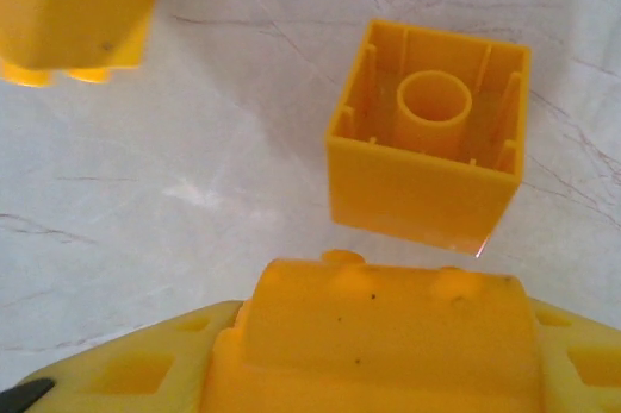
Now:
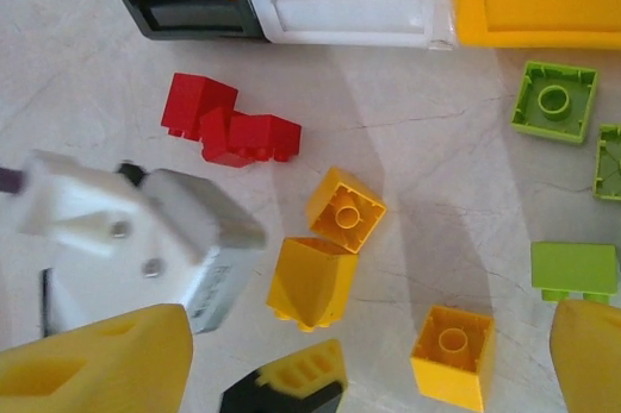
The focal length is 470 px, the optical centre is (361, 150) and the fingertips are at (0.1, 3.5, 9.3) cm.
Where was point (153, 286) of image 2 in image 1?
out of view
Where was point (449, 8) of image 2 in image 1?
out of view
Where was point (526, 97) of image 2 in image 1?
out of view
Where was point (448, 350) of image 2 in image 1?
[419, 118]
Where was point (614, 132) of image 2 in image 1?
out of view
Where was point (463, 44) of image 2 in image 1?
out of view
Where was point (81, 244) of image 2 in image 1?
out of view
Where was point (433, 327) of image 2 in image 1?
[377, 70]
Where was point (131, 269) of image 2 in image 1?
out of view
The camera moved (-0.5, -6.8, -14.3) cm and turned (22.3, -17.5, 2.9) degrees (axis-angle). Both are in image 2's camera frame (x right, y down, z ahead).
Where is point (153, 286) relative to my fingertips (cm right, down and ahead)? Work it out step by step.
Match in image 1: out of view, so can't triangulate
Depth ≈ 13.6 cm
Right of the camera = (x - centre x) · depth / focal length = (153 - 361) · 13.6 / 470 = -6.0 cm
Down from the camera = (y - centre y) · depth / focal length = (286 - 150) · 13.6 / 470 = 3.9 cm
From the fingertips = (right, down, depth) - fingertips = (-6.0, 3.9, 13.6) - (0.1, 3.5, 9.3) = (-6.1, 0.4, 4.3) cm
Between the fingers? no
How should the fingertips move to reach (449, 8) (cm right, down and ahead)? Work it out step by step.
Match in image 1: out of view, so can't triangulate
Depth ≈ 21.6 cm
Right of the camera = (x - centre x) · depth / focal length = (449 - 361) · 21.6 / 470 = 4.0 cm
Down from the camera = (y - centre y) · depth / focal length = (8 - 150) · 21.6 / 470 = -6.5 cm
From the fingertips = (right, down, depth) - fingertips = (4.0, -6.5, 21.6) - (0.1, 3.5, 9.3) = (3.9, -10.0, 12.3) cm
Between the fingers? no
